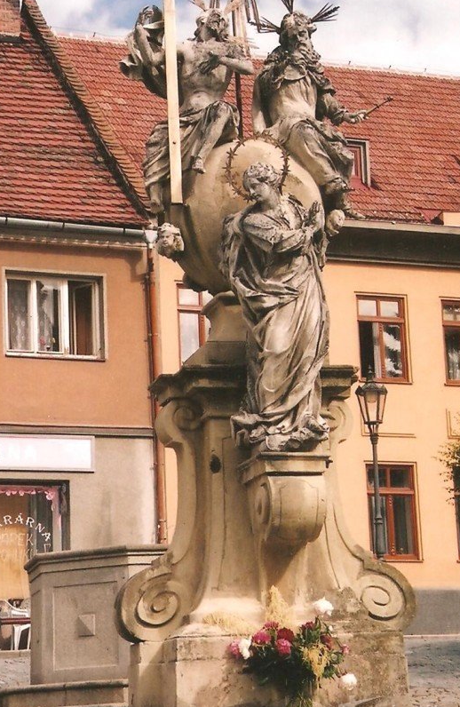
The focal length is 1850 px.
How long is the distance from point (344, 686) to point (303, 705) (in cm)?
26

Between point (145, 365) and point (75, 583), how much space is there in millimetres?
14106

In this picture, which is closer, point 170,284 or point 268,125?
point 268,125

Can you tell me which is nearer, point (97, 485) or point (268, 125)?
point (268, 125)

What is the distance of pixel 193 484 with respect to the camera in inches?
454

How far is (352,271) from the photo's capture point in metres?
31.8

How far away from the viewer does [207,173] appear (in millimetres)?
11868

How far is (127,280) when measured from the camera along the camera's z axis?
29.1m

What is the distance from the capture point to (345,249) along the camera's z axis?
3159cm

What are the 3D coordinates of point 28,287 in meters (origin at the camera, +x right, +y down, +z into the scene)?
(-3.10, -1.02, 28.50)

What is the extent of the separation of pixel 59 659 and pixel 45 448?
1315 centimetres

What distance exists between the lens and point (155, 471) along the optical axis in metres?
28.8

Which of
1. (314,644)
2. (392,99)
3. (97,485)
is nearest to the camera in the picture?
(314,644)

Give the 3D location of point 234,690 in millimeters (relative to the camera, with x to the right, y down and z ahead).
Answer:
(28, 1928, 10631)

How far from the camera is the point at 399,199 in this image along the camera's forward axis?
108 feet

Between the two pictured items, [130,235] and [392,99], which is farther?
[392,99]

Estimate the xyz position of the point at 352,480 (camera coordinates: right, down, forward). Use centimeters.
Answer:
(205, 211, 3087)

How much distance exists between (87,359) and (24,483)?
2156 millimetres

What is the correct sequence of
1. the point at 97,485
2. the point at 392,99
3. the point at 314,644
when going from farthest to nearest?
the point at 392,99 > the point at 97,485 > the point at 314,644

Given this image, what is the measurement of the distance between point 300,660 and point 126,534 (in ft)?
59.1

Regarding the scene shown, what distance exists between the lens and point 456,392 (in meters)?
32.3

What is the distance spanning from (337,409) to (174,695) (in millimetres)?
2171

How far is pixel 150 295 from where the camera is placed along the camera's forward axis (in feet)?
95.9
